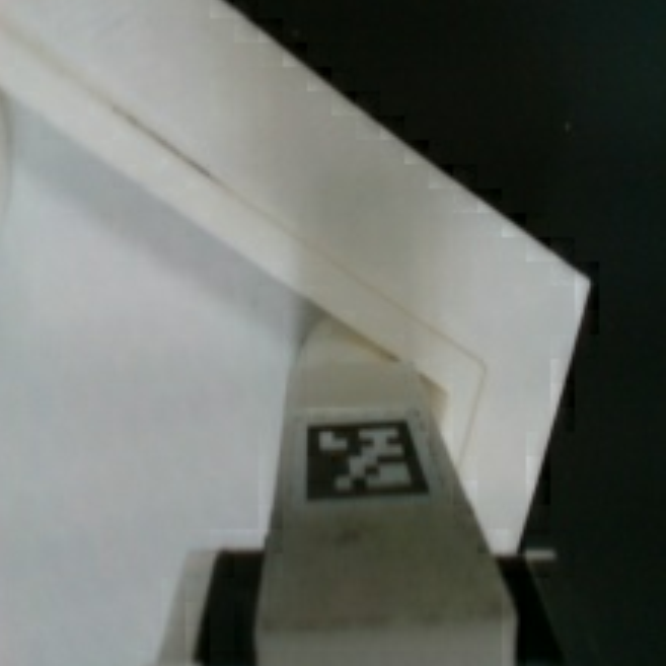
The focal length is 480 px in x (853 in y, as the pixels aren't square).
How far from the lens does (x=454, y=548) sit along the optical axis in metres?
0.063

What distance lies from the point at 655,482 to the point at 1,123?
8.18 inches

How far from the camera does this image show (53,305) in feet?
0.450

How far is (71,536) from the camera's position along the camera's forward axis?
0.485 feet

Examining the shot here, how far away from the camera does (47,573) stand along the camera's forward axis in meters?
0.149

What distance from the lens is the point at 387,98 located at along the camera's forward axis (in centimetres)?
13.7

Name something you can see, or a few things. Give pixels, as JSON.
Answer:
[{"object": "leg", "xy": [369, 482]}]

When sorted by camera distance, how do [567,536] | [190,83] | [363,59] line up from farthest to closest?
[567,536] → [363,59] → [190,83]

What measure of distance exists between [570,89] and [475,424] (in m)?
0.065

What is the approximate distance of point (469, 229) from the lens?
0.115 m

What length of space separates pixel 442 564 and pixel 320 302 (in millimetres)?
61

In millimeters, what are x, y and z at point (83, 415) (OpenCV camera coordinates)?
(-73, 14, 143)

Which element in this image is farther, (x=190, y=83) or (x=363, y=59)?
(x=363, y=59)

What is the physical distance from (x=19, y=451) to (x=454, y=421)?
0.125 metres

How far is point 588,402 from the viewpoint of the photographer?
6.13 inches

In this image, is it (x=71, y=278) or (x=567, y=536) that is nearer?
(x=71, y=278)

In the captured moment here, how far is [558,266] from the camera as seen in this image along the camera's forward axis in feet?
0.390

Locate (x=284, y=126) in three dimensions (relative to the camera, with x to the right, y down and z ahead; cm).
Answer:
(-1.1, -2.6, 10.8)
